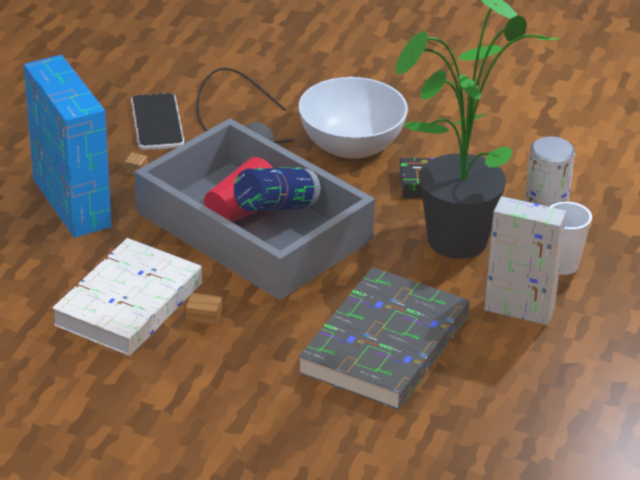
Input: So is the bowl @ <352, 116> further from the camera than 2 meters, would you say? (yes/no)
Output: Yes.
Input: For this image, is the camera closer to the spot at pixel <219, 3> or not, when compared with the block @ <204, 308>? (yes/no)
Output: No.
Input: Work out which of the spot at pixel <519, 6> and the spot at pixel <152, 278> is closer to the camera.
Output: The nearer one is the spot at pixel <152, 278>.
Input: Tell me how far into the scene the spot at pixel <436, 306> sits, measured from the camera. Report lengths in meters.
Output: Roughly 2.74 meters from the viewpoint.
Input: What's the camera depth reading for the can @ <549, 171> (meters)?
Output: It's about 2.88 meters away.
